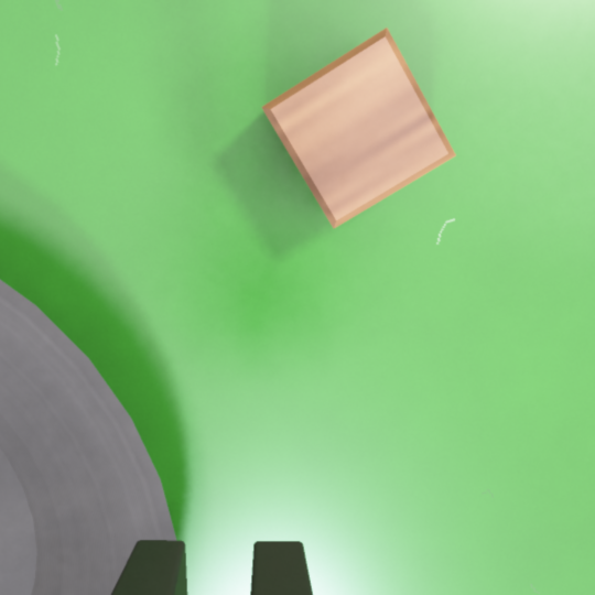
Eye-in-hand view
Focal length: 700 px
In the wrist view, how should the gripper be shifted to sit in line with the cube? Right 25 mm, up 71 mm.
In the wrist view, how should the gripper be shifted to sit in line with point [453, 89]? Right 49 mm, up 79 mm.
In the wrist view, how should the gripper be shifted to sit in line with point [487, 55]? Right 56 mm, up 87 mm.
How far should the end effector advance along its axis to be level with point [487, 55]? Around 71 mm.
Tell me whether point [25, 499] is left or right of the end effector. Left.
what is distance of the cube to the camera Around 136 mm.
Moving forward 40 mm along where it's aimed, does the hand stay short of point [453, 89]? Answer yes or no. Yes.
What distance along the pointing axis separates the jaws from point [25, 499]? Around 64 mm.
